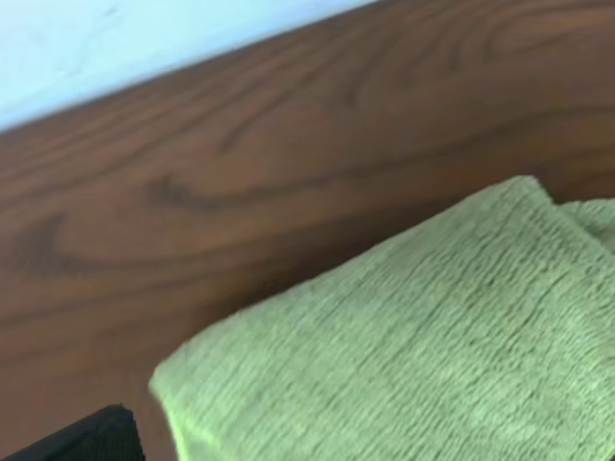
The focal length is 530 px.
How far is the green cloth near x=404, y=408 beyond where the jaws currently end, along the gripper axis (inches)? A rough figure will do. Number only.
3
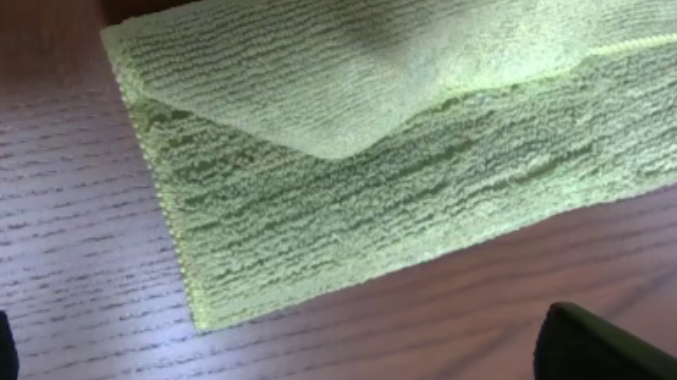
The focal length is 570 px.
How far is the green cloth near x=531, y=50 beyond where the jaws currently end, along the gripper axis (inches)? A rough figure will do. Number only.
4
